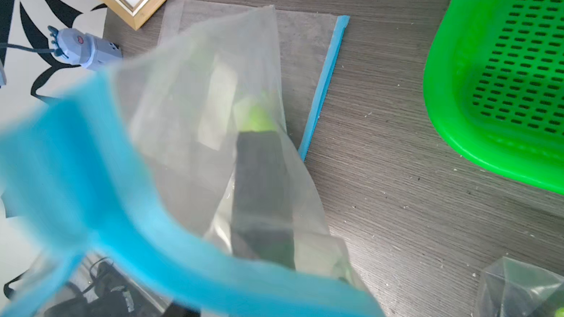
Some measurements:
Question: Find the left/right offset of the green basket seen at (528, 67) relative to the tips of the gripper.
Answer: 230 millimeters right

Question: what's the forward distance to the green basket seen at (528, 67) from the fingertips along the approach axis
Answer: 166 millimeters

Question: Homework: in the wrist camera image, how far above or below the gripper axis is the green basket seen at (528, 67)?
Answer: 54 millimeters up

